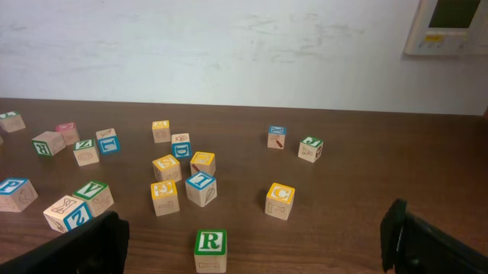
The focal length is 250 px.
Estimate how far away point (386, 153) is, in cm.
45.3
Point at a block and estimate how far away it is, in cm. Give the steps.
Pixel: (17, 191)
Endpoints: (19, 178), (19, 211)
Span in pixels = 211 − 178 = 33 px
Real span ≈ 4.3 cm
Distance = focal length × real span / span in pixels = 250 × 4.3 / 33 = 32.6 cm
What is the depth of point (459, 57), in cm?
54.7
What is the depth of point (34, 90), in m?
0.636
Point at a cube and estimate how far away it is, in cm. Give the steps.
Pixel: (280, 196)
Endpoints: (274, 216), (284, 185)
Span in pixels = √((284 − 274)² + (216 − 185)²) = 33 px
Real span ≈ 4.0 cm
Distance = focal length × real span / span in pixels = 250 × 4.0 / 33 = 30.3 cm
